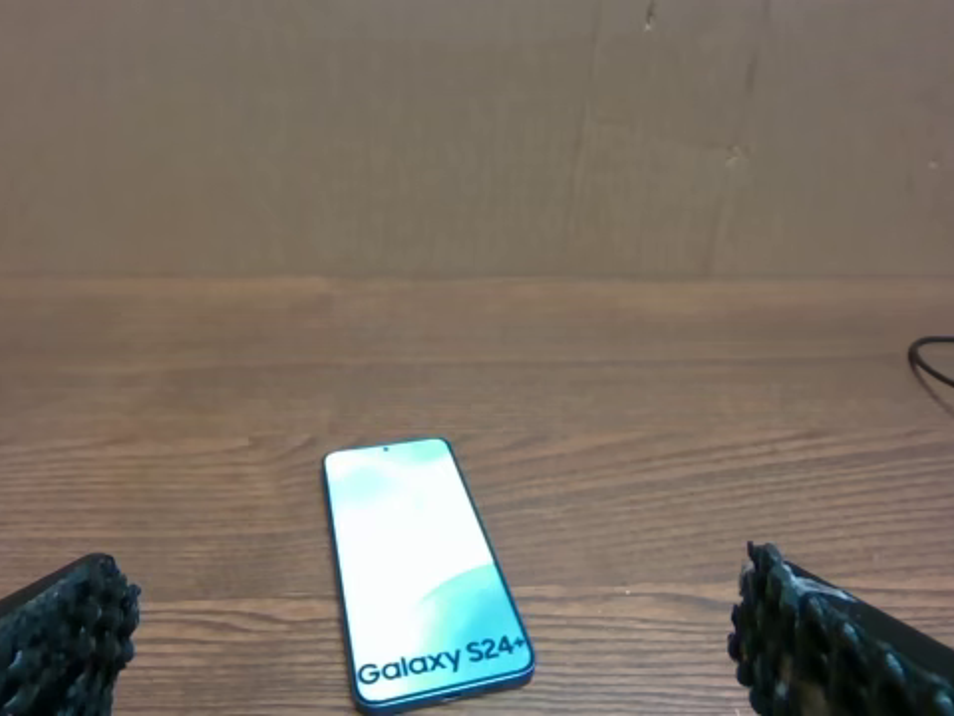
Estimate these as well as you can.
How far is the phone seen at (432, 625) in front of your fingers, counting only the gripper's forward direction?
12.8 cm
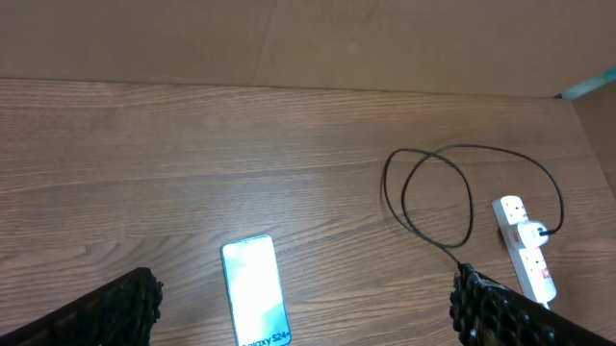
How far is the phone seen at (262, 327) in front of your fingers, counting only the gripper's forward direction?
22.8 cm
